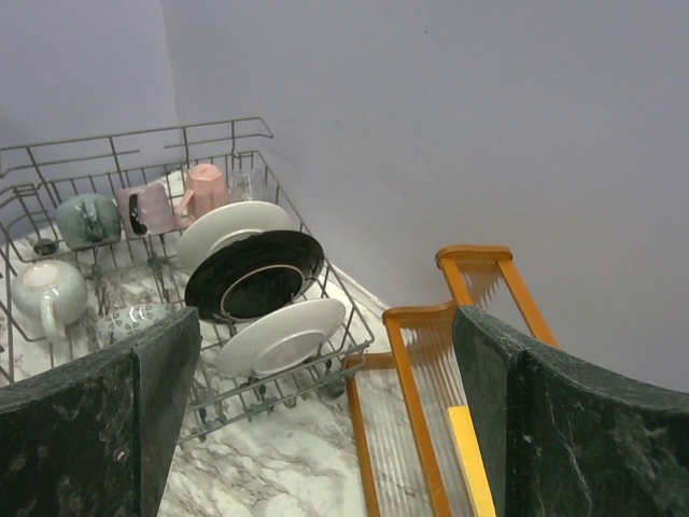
0.04 metres wide hole, the white ceramic mug at pixel 48,291 pass or not
True or false?
false

Estimate how far from the lens the white ceramic mug at pixel 48,291 is.
roughly 0.618 metres

